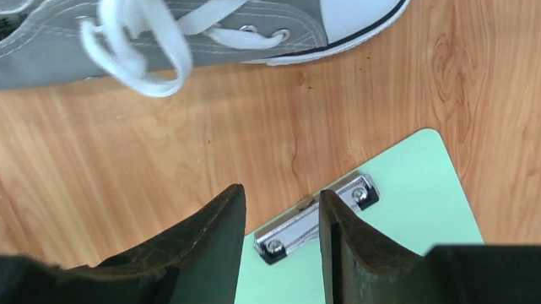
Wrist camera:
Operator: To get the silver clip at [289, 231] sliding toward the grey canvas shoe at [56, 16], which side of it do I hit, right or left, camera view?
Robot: right
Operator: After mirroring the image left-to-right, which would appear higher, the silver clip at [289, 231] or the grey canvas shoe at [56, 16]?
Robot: the grey canvas shoe
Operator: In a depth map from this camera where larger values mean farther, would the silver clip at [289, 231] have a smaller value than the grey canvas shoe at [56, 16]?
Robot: no
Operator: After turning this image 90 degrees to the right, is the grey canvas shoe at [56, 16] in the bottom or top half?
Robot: top
